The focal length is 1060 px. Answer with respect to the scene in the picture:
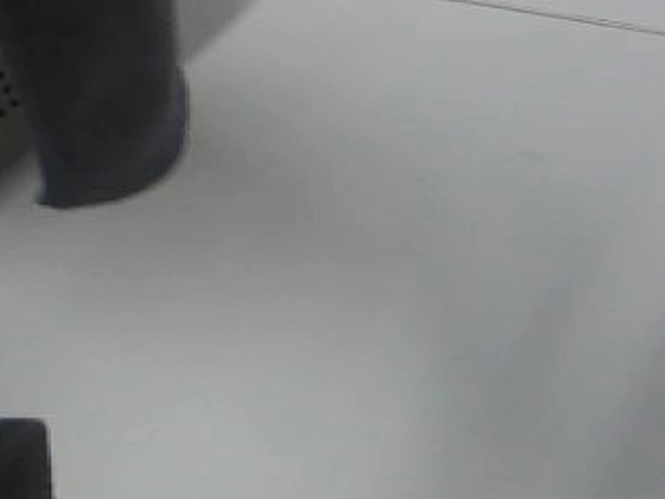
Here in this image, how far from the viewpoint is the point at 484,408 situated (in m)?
0.47

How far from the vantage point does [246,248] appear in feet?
1.87

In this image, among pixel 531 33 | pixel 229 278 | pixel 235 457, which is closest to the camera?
pixel 235 457

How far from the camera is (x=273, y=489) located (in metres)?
0.46

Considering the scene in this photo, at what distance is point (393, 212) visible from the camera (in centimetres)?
56.6

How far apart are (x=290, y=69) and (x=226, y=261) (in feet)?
0.55

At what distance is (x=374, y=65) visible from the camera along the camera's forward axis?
663 mm

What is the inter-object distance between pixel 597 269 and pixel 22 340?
0.959ft

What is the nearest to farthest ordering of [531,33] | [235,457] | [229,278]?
[235,457]
[229,278]
[531,33]

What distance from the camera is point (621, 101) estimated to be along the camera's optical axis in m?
0.59

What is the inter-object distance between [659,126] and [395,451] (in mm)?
241

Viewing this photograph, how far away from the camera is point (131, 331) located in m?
0.54

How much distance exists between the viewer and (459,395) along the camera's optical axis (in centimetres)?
47.2

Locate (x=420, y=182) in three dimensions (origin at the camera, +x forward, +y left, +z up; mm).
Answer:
(578, -48, 37)

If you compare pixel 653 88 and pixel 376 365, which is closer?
pixel 376 365

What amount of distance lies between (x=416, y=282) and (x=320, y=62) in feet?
0.69

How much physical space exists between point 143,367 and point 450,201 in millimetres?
179

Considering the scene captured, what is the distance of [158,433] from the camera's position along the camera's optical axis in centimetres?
49.5

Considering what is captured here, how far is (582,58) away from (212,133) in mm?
227

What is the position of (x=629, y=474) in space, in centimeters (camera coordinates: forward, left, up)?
(42.8, -12.0, -9.0)

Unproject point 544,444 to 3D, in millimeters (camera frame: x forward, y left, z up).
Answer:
(446, -89, -82)

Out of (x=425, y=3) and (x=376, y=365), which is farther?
(x=425, y=3)
